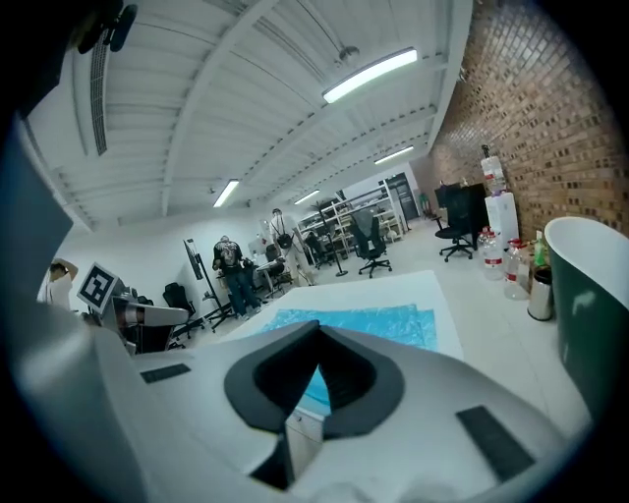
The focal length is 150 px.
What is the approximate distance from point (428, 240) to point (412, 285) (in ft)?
11.327

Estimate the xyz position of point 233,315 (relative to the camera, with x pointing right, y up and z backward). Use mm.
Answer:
(-1698, -1352, -2632)

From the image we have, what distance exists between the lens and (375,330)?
1.138 ft

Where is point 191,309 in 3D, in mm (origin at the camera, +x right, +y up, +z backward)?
(-2531, -1217, -2322)

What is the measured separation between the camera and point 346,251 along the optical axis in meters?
4.657

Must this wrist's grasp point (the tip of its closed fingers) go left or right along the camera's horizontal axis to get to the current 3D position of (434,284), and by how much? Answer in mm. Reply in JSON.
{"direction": "right", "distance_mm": 407}

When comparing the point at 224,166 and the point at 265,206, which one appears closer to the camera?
the point at 224,166

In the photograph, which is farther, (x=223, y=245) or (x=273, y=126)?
(x=223, y=245)

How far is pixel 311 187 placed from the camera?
5054 mm

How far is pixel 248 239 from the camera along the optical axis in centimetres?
411.4

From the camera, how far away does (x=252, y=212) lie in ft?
14.548

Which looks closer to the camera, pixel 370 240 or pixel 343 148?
pixel 370 240

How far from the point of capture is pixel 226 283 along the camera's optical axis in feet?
8.280

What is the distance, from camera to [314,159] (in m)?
3.365

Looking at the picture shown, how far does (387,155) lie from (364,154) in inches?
27.93

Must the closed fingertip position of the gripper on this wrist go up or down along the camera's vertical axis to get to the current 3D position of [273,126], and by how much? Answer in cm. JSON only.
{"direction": "up", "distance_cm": 197.1}

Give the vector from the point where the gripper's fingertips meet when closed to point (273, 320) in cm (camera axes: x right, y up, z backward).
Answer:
(-18.1, -25.8, -48.9)

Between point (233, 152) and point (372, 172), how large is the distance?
3.976 metres

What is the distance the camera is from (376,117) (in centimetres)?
211.2

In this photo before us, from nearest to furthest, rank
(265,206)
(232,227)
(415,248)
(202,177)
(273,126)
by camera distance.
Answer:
(273,126), (202,177), (415,248), (232,227), (265,206)

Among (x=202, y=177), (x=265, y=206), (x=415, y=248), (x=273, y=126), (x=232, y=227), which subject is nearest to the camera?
(x=273, y=126)

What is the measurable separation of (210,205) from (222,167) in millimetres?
1630

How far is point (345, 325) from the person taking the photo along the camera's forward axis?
418mm

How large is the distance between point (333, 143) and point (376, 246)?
8.084 ft

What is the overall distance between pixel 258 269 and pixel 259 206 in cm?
262.8

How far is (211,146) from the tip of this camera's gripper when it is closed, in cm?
279.6

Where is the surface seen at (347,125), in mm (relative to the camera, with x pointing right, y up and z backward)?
(588, 2382, -2292)
